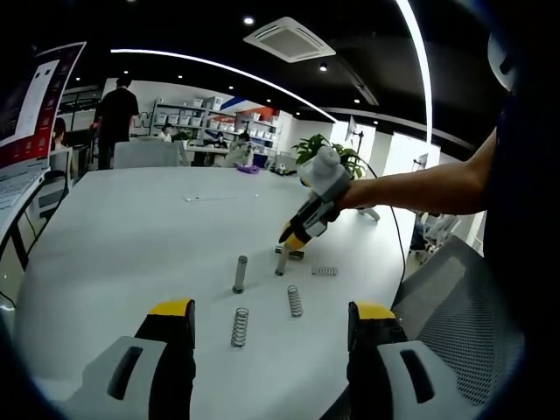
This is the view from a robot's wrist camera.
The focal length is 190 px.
> How far from the camera would you say point (360, 204) is in centimetres?
Estimated at 29.8 cm.
> Looking from the camera, how much further away is point (281, 238) than point (348, 297) in centimetres?
10.5 cm, approximately.
> Give me the depth of point (311, 115). [centimetres]
Maybe 610.9 cm.
> 800 cm: is point (242, 101) farther than that from the camera?
No.
> Check which of point (368, 85) and point (207, 187) is farther from the camera.
Point (368, 85) is the farther one.
> Give the 3D distance separating point (368, 85) and point (207, 187). [centimetres]
They're about 452.1 cm apart.
